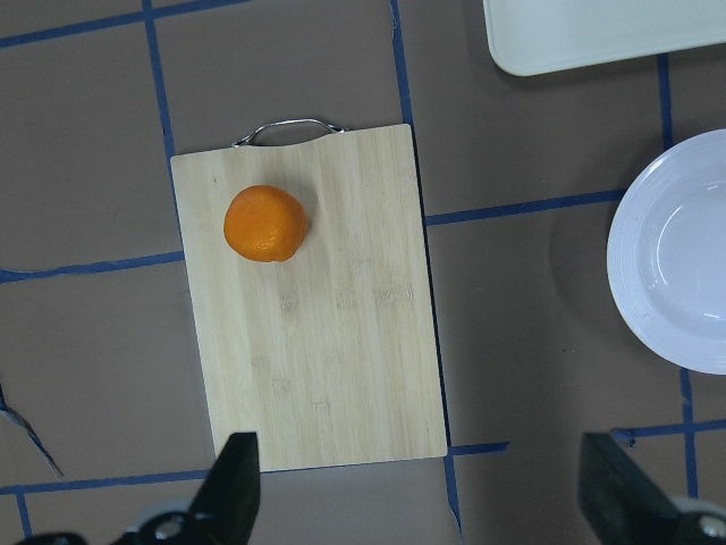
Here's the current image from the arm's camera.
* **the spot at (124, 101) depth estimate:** 53 centimetres
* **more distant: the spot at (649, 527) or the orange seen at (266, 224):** the orange seen at (266, 224)
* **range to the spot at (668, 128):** 50 centimetres
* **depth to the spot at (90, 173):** 55 centimetres
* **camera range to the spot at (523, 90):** 50 centimetres
